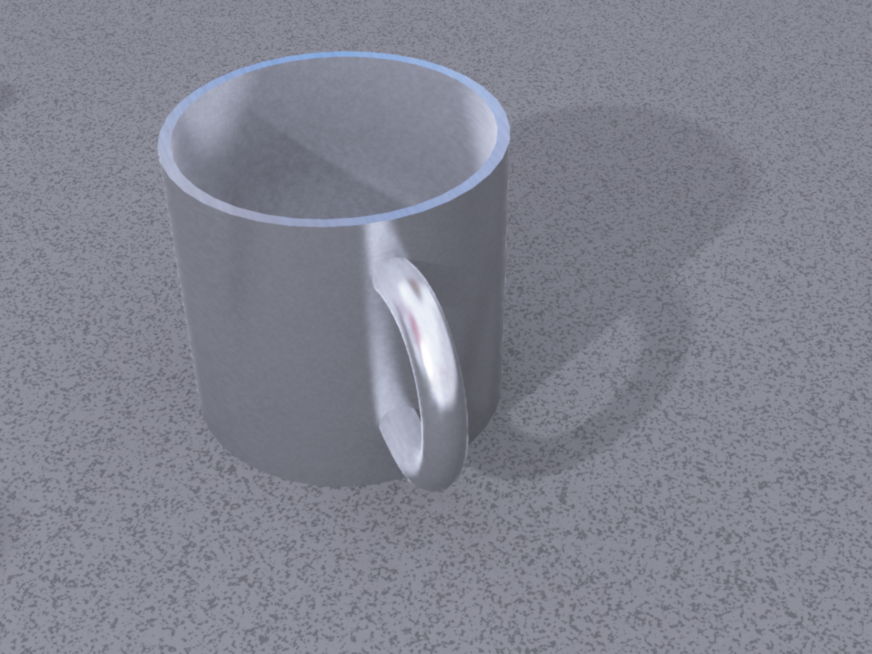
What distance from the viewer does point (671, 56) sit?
1.660 ft

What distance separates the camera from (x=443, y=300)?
29.4 centimetres

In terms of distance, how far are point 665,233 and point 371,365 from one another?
14.7 cm

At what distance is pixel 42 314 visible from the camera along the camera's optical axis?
0.377 m

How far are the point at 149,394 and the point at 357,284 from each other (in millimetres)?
95

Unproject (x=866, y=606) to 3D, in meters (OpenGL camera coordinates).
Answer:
(0.098, -0.063, -0.288)

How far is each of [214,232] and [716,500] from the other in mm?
139

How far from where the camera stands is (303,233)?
27.3 cm

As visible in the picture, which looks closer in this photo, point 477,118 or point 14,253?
point 477,118

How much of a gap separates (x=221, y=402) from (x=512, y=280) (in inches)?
4.28

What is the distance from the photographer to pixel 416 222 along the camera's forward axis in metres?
0.277

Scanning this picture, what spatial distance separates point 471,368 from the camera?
0.316 m

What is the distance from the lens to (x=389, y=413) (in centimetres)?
30.6

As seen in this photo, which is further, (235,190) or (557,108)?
(557,108)

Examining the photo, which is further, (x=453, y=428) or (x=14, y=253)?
(x=14, y=253)

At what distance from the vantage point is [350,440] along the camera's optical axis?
31.0 centimetres

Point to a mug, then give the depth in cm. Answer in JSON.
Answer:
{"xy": [328, 285], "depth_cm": 28.1}

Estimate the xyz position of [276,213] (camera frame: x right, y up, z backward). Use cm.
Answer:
(-4.5, 3.2, -35.8)
